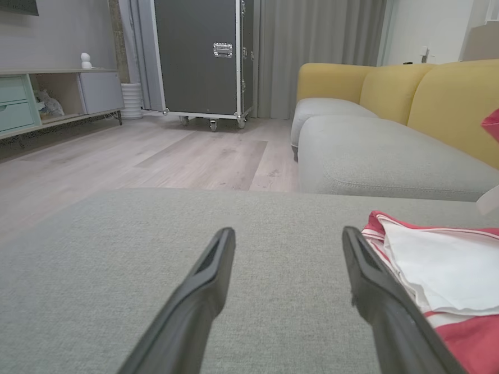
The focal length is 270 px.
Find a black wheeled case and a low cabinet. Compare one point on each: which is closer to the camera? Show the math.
Black wheeled case: at (202, 56), depth ≈ 229.9 cm
Low cabinet: at (1, 101), depth ≈ 147.1 cm
Comparison: 147.1 < 229.9
Answer: low cabinet
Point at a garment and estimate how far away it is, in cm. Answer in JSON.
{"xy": [477, 269], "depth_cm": 24.8}
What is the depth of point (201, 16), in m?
2.164
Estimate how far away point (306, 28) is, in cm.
312.8
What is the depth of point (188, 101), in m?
2.474
